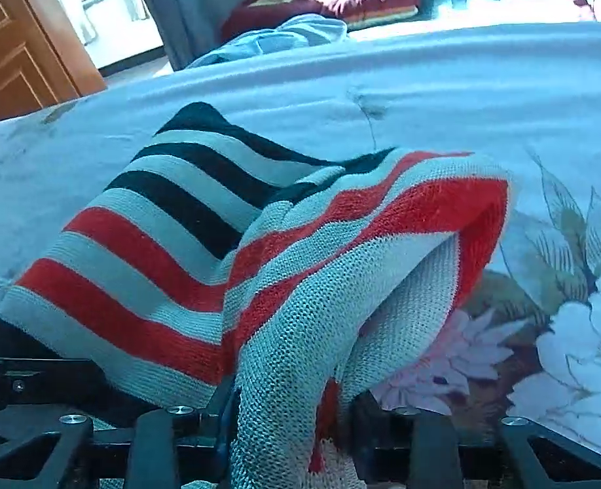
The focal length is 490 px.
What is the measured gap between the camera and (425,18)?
1.25m

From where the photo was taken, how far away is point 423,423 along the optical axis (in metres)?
0.09

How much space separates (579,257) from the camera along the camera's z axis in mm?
219

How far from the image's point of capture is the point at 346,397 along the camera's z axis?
4.30 inches

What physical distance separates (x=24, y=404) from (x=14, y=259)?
0.33 metres

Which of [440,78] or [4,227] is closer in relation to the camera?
[440,78]

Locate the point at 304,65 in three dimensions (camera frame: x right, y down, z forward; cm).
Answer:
(0.5, -18.2, 47.3)

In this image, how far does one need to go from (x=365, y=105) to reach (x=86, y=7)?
4.42 meters

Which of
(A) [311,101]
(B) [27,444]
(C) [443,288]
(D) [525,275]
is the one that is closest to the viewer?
(B) [27,444]

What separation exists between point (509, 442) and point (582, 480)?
0.051ft

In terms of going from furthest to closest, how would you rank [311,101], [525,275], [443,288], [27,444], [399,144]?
[311,101]
[399,144]
[525,275]
[443,288]
[27,444]

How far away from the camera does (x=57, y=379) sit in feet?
0.53

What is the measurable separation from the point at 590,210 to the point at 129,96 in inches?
22.40

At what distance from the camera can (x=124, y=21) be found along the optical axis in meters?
3.69

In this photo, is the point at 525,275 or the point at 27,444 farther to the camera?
the point at 525,275

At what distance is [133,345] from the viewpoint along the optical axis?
7.90 inches

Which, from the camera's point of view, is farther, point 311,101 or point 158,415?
point 311,101

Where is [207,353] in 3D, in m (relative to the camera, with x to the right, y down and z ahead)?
(-0.037, 0.044, 0.191)

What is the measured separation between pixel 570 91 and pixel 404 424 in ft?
1.05

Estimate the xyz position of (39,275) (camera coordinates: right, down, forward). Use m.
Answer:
(-0.121, 0.013, 0.204)

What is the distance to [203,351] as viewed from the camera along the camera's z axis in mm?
193

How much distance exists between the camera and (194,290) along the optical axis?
22.4 centimetres

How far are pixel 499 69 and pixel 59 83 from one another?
105.25 inches
